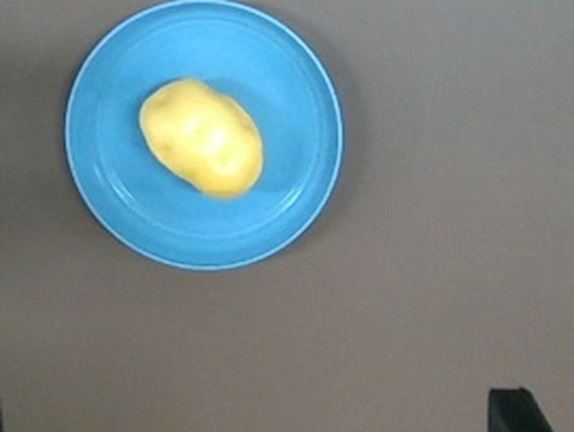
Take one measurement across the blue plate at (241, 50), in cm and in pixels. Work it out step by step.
Real size ≈ 19.5 cm
Edges: (66, 134), (341, 134)
Size in pixels = 341 − 66 = 275 px
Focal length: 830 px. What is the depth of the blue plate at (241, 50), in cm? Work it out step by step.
Depth = focal length × real size ÷ size in pixels = 830 × 19.5 ÷ 275 = 58.9 cm
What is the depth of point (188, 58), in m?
0.58
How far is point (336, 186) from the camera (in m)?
0.61
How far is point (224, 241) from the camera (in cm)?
60.5
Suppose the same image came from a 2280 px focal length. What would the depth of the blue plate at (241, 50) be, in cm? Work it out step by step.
Depth = focal length × real size ÷ size in pixels = 2280 × 19.5 ÷ 275 = 161.7 cm
